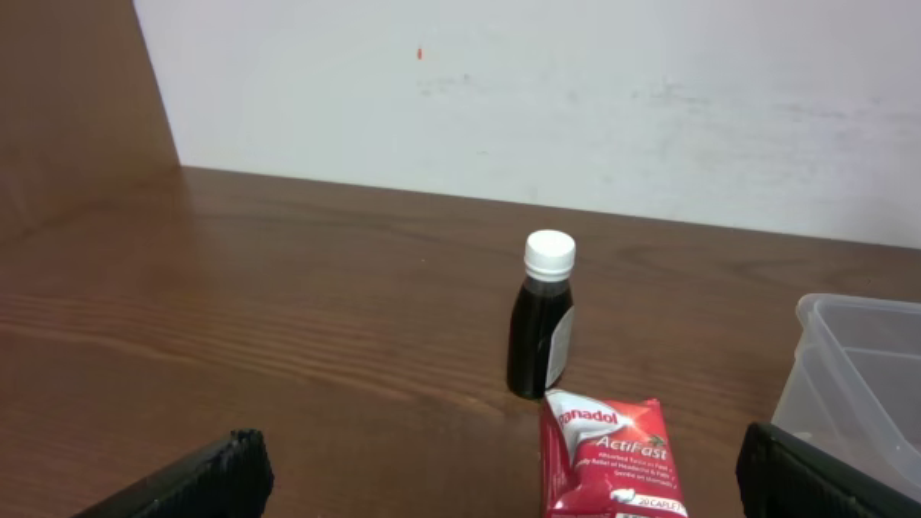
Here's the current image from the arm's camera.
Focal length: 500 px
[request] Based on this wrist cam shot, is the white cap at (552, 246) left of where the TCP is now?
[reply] no
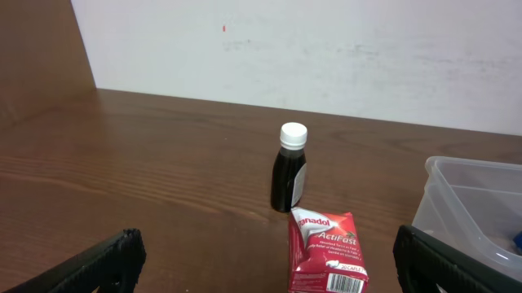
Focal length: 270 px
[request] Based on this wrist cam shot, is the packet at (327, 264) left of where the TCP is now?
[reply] no
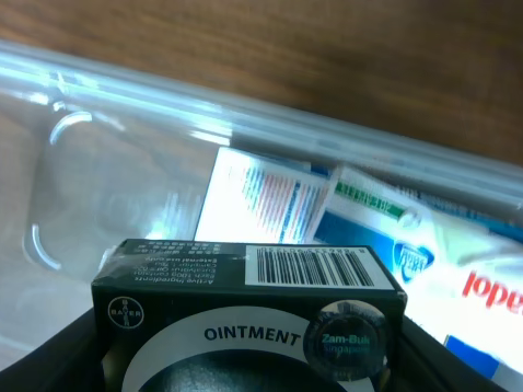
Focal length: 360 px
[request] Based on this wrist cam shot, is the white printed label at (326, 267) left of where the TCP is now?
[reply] no
